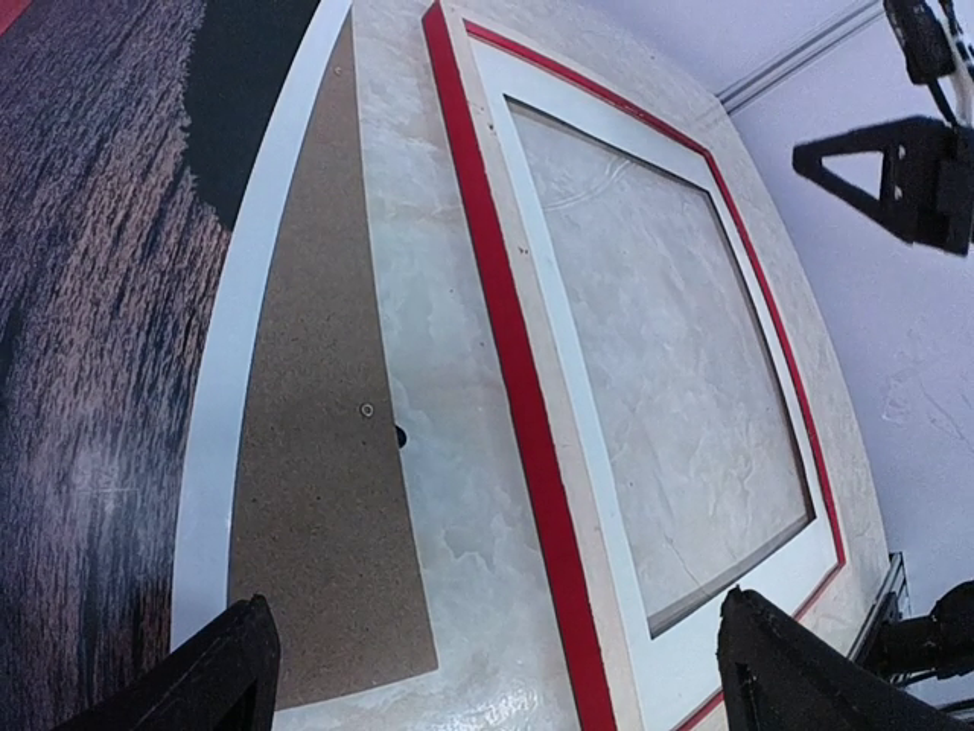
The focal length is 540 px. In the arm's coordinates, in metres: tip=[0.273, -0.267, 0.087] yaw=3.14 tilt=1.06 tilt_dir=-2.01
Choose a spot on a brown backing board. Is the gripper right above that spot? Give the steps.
Brown backing board: pixel (323, 544)
Going straight down, the gripper lands at: (347, 622)
Offset right in the picture ≈ -0.009 m
Offset up in the picture ≈ 0.024 m
Picture right, in the arm's axes = (cos(yaw), sin(yaw)) = (cos(3.14), sin(3.14)) = (-1.000, 0.002)
Picture up, in the arm's axes = (-sin(yaw), cos(yaw)) = (-0.002, -1.000)
Move = offset right · picture right + offset up · picture up = -0.009 · (-1.000, 0.002) + 0.024 · (-0.002, -1.000) = (0.009, -0.024) m
New position = tip + move = (0.273, -0.267) + (0.009, -0.024) = (0.282, -0.291) m
Distance to move = √(0.009² + (-0.024)²) = 0.026 m
Lined up (within 0.02 m)? 0.026 ≥ 0.02, so no
